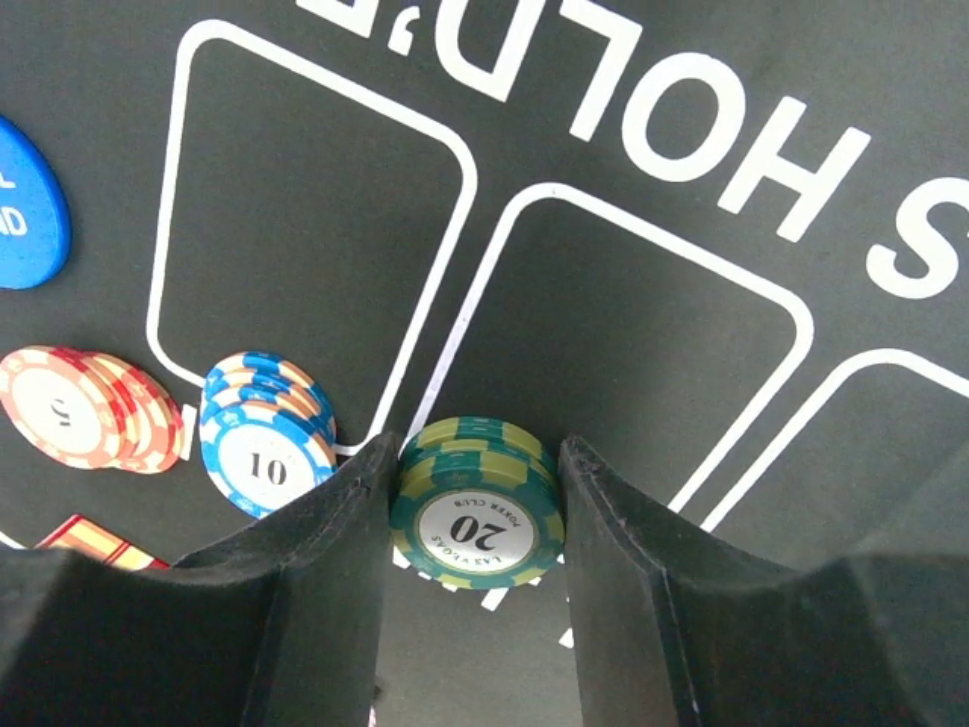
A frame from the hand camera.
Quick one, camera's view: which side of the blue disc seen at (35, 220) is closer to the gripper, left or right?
right
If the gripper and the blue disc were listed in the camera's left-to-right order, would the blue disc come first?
yes
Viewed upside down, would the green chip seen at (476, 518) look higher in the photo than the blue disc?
yes
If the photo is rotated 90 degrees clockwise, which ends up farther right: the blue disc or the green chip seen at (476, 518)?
the blue disc
